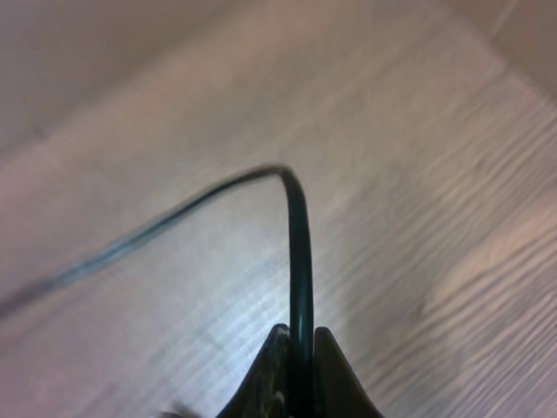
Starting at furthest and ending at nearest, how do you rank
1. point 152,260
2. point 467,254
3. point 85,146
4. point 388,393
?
point 85,146, point 152,260, point 467,254, point 388,393

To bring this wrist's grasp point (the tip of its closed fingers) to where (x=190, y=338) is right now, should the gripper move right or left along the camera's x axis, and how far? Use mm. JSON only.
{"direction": "left", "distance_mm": 85}

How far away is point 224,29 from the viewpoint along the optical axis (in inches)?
16.76

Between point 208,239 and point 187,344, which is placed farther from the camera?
point 208,239

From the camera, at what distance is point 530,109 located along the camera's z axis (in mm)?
361

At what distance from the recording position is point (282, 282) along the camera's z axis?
0.344 metres

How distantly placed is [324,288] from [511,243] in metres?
0.178

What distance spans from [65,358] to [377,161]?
338 millimetres

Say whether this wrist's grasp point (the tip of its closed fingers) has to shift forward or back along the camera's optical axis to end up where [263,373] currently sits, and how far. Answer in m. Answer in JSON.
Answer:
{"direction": "back", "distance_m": 0.026}

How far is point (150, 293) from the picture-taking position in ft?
1.167

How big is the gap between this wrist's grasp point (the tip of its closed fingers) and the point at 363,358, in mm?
252

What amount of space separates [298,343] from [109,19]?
0.378 metres

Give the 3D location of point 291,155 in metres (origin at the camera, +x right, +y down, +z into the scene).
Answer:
(0.014, -0.054, 0.377)

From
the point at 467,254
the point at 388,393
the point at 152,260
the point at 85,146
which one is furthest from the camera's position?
the point at 85,146

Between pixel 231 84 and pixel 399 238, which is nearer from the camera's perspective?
pixel 399 238

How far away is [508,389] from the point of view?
0.980 ft

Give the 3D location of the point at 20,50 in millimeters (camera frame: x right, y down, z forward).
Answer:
(-216, -134, 334)

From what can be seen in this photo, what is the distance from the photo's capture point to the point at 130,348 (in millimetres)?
344

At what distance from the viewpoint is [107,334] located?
35.0 cm

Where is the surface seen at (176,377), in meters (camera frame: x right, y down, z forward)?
(-0.087, 0.146, 0.333)

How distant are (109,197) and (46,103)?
11.1 cm

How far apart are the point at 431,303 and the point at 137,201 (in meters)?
0.294

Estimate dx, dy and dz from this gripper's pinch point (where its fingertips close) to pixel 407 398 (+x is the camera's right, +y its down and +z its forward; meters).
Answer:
(0.101, 0.125, 0.212)

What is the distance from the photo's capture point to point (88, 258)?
371mm

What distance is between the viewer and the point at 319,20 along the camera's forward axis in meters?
0.416

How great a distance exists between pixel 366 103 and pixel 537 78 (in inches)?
6.89

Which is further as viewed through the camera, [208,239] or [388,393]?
[208,239]
